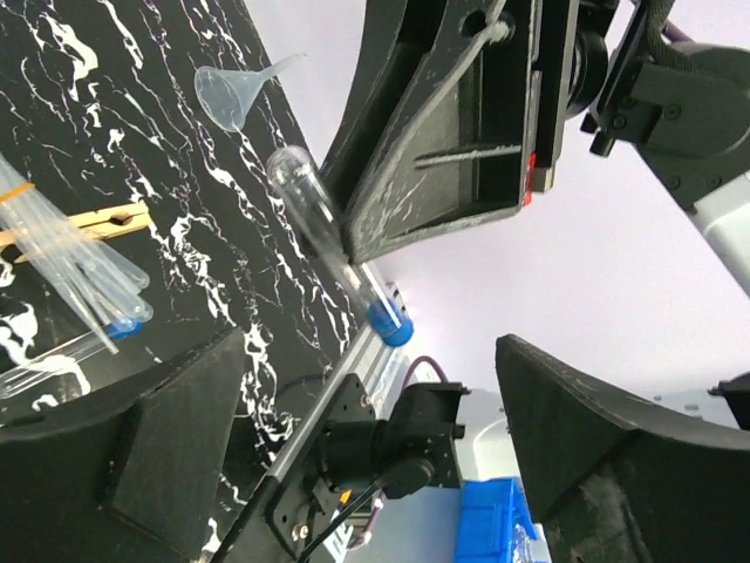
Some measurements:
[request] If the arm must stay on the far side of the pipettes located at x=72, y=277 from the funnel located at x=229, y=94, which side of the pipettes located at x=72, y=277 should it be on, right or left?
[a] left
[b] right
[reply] [a]
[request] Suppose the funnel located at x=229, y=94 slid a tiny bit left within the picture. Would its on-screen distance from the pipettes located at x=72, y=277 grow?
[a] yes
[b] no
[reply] [b]
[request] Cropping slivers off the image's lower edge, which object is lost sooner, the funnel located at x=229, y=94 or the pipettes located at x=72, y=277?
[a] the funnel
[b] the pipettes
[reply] [b]
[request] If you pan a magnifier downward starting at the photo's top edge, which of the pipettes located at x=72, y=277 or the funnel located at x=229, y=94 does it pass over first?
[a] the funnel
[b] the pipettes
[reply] [a]
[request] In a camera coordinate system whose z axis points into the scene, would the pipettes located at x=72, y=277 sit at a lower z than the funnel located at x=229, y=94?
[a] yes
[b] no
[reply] [a]
